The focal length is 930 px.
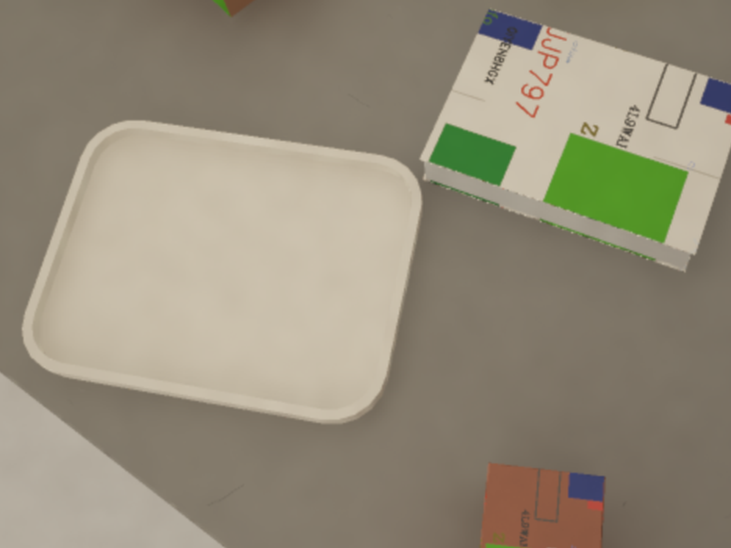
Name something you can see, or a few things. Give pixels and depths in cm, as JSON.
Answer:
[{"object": "tray", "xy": [229, 271], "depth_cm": 61.8}, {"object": "book", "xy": [586, 138], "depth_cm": 59.2}]

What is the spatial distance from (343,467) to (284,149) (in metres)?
0.217

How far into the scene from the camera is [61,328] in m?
0.618

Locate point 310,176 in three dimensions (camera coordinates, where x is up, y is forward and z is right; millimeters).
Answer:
(67, 636, -37)

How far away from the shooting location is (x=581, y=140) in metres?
0.592

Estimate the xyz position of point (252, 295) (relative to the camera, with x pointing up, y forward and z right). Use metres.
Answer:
(-0.014, 0.611, -0.073)

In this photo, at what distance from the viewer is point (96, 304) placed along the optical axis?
2.036ft

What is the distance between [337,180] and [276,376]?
140 mm

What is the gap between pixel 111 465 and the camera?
144.7 cm

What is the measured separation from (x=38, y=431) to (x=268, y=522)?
3.361 ft

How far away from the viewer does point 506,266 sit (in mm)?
601

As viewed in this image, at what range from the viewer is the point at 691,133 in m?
0.585

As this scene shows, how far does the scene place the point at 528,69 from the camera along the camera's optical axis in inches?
24.18

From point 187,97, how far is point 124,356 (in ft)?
0.630

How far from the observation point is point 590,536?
462 mm
